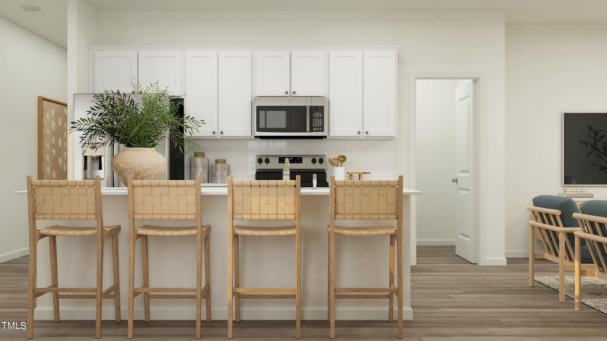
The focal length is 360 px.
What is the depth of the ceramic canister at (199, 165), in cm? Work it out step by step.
Opposite edges: (201, 152), (201, 183)
True span ≈ 36.1 cm
Span in pixels = 183 - 152 = 31 px
Depth = focal length · true span / span in pixels = 360 · 36.1 / 31 = 419.2 cm
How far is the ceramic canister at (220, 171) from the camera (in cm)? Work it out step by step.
Opposite edges: (220, 159), (220, 183)
True span ≈ 28.5 cm
Span in pixels = 183 - 159 = 24 px
Depth = focal length · true span / span in pixels = 360 · 28.5 / 24 = 427.5 cm
